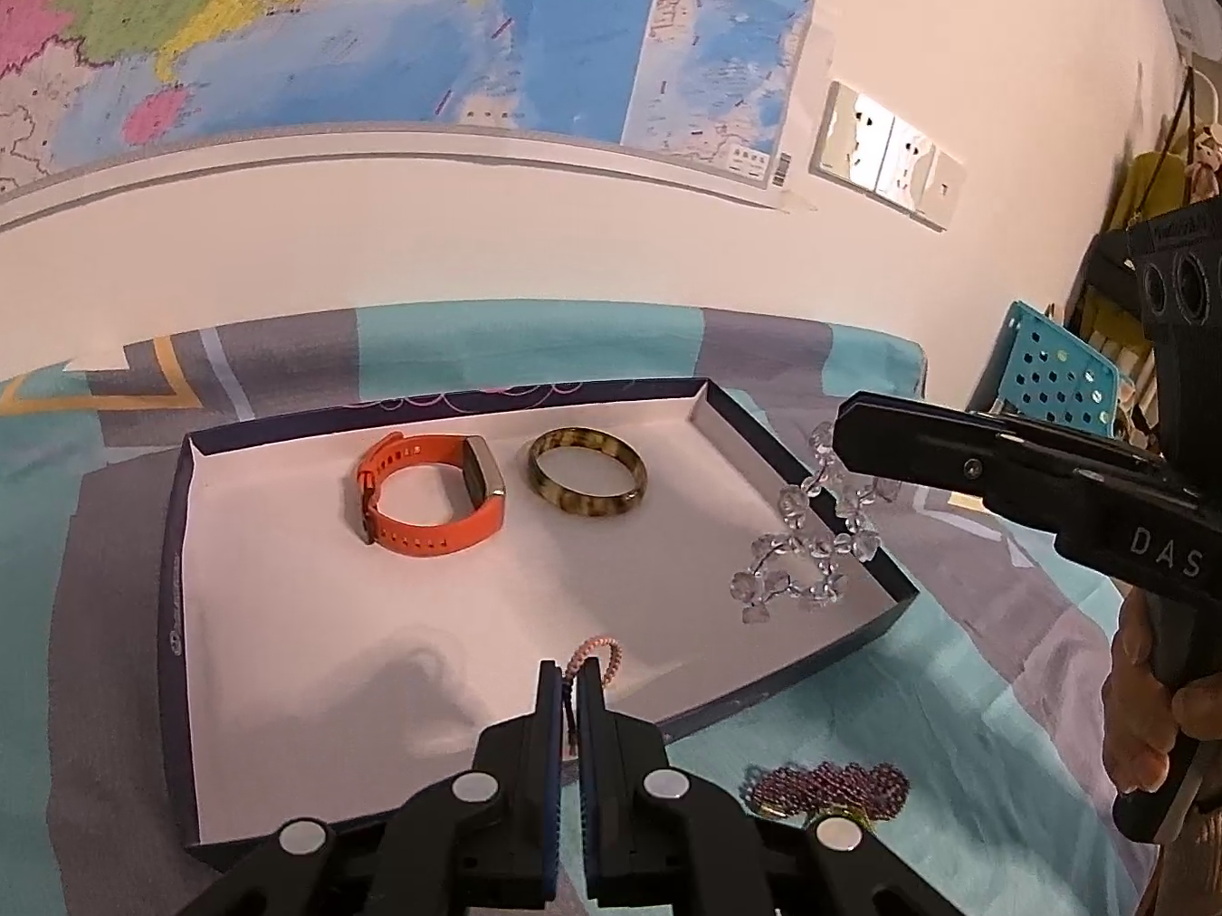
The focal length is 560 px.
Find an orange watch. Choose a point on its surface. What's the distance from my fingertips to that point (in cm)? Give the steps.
Where the fingertips would meet: at (563, 679), depth ≈ 13.1 cm
Orange watch: at (400, 451), depth ≈ 25.1 cm
Ahead = object depth - fingertip depth = 25.1 - 13.1 = 12.0 cm
Right of the fingertips ≈ -7.6 cm
Down from the fingertips ≈ -7.4 cm
Straight-line distance = √(ahead² + right² + down²) = √(12.0² + (-7.6)² + (-7.4)²) = 16.0 cm
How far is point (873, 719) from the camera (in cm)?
20.5
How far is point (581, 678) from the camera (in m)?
0.113
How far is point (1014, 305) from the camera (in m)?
0.618
